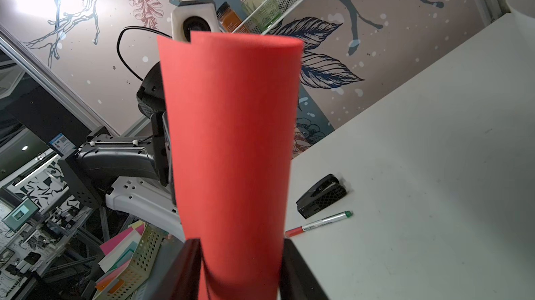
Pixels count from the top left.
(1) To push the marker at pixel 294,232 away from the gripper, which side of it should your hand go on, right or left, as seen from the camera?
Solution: left
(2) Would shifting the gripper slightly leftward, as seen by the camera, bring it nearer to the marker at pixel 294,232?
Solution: no
